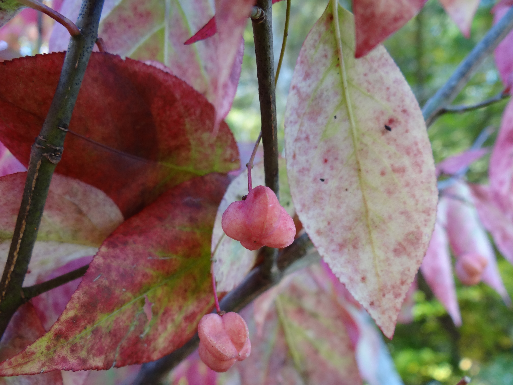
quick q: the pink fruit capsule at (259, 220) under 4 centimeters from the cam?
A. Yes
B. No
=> B. No
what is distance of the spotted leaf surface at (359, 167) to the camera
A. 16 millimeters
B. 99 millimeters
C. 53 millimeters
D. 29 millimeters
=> B. 99 millimeters
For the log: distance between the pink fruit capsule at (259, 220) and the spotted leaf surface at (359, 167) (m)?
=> 0.024 meters
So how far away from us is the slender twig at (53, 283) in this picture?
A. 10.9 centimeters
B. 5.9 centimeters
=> A. 10.9 centimeters
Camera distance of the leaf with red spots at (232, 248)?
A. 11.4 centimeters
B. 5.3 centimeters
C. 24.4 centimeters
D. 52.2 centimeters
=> A. 11.4 centimeters
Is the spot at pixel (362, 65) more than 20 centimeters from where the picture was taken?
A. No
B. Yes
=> A. No
